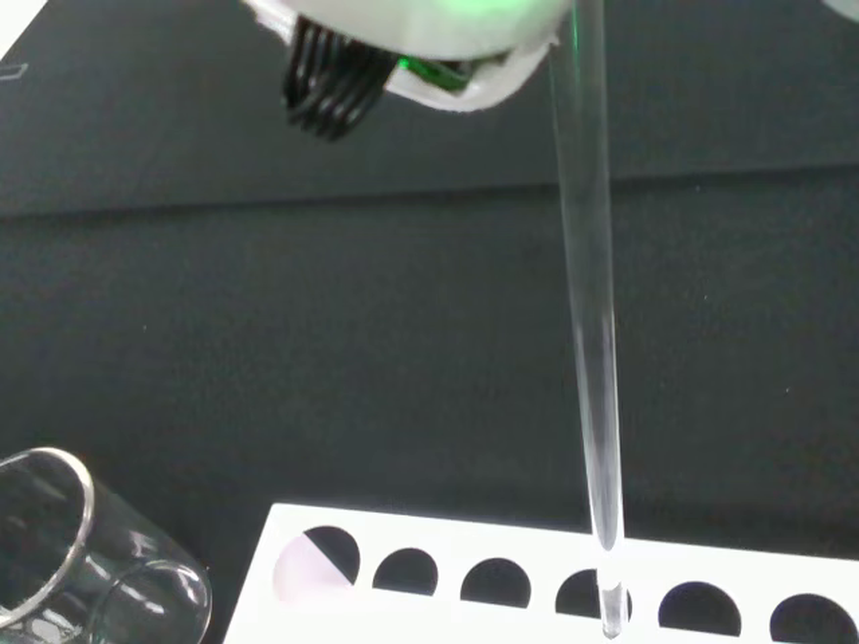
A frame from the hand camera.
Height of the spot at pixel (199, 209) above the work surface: 0.0 cm
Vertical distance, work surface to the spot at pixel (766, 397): 0.0 cm
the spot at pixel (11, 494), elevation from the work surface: 8.3 cm
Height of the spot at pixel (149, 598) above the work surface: 3.9 cm
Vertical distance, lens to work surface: 33.1 cm
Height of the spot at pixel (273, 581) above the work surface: 9.1 cm
